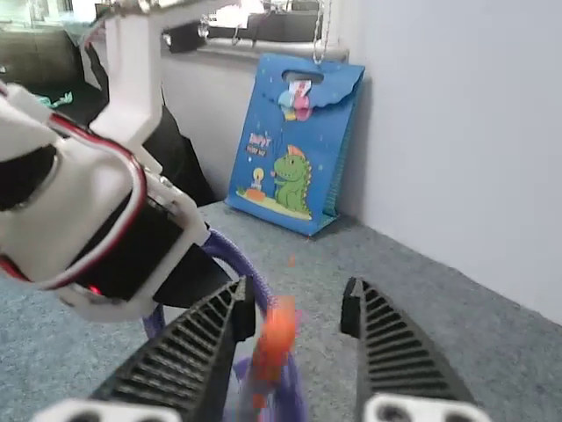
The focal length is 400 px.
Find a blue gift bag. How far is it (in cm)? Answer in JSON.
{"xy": [294, 145], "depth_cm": 59.5}
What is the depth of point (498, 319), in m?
0.43
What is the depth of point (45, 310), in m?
0.44
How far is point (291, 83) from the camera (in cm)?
59.3
